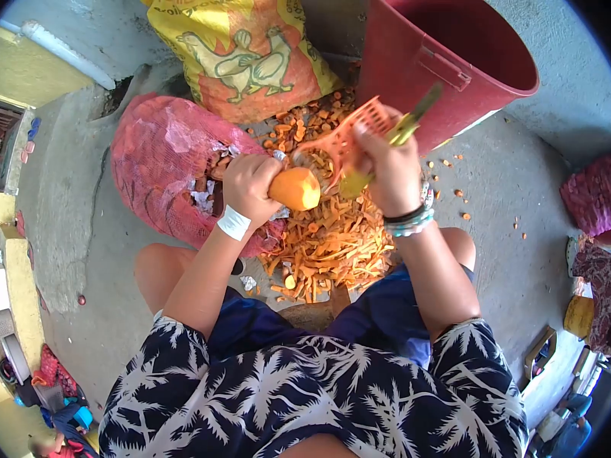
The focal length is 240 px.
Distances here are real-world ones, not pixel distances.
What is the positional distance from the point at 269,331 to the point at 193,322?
0.537 feet

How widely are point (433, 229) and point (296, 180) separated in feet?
0.518

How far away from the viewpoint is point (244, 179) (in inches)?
9.89

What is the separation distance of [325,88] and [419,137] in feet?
1.226

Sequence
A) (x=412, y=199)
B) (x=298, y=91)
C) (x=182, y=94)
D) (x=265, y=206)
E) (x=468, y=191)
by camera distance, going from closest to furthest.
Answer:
1. (x=412, y=199)
2. (x=265, y=206)
3. (x=298, y=91)
4. (x=468, y=191)
5. (x=182, y=94)

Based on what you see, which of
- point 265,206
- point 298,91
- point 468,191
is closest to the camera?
point 265,206

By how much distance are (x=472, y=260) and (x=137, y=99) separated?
1103 mm

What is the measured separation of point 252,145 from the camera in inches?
29.67

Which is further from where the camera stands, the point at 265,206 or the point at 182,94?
the point at 182,94

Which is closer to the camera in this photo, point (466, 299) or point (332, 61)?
point (466, 299)

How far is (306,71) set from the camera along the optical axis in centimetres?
61.7

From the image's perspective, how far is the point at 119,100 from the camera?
96.2 centimetres

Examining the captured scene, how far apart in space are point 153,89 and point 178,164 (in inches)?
24.91

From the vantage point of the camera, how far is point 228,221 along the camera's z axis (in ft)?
0.947

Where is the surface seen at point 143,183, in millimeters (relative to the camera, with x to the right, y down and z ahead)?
(-481, -139, 573)

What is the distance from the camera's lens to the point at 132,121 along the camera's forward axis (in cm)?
55.5

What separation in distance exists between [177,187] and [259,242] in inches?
13.27

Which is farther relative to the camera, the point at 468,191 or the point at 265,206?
the point at 468,191

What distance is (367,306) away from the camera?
374 mm

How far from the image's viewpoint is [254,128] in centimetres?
80.1

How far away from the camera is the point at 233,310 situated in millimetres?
396

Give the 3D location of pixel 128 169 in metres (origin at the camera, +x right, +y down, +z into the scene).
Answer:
(-0.533, -0.188, 0.549)

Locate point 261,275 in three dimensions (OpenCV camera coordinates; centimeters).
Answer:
(-15.3, 16.1, 80.0)
